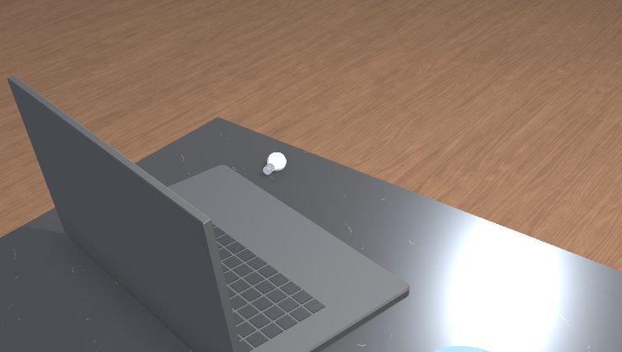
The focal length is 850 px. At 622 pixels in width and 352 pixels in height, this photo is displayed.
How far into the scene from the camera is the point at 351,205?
106.2cm

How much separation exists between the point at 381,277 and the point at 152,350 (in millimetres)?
255

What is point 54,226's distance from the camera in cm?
101.3

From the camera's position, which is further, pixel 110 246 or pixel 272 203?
pixel 272 203

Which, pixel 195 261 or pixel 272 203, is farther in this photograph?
pixel 272 203

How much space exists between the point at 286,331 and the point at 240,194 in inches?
10.03

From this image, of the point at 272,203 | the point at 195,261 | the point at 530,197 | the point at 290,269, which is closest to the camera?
the point at 195,261

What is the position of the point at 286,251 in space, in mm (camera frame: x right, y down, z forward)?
(-27, 85, 959)

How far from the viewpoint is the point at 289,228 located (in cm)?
99.6

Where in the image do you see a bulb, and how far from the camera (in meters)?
[275, 162], 1.110 meters

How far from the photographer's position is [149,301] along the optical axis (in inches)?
34.10

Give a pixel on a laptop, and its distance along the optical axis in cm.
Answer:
(178,257), 73.3 cm

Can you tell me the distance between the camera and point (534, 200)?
102.64 inches

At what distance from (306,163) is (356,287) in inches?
11.03

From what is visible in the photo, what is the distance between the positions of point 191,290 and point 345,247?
263 mm

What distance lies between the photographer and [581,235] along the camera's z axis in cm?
245.2

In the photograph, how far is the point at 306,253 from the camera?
3.138ft

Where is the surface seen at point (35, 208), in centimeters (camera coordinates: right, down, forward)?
(-81.5, 9.6, 253.0)

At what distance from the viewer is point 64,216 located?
957 millimetres
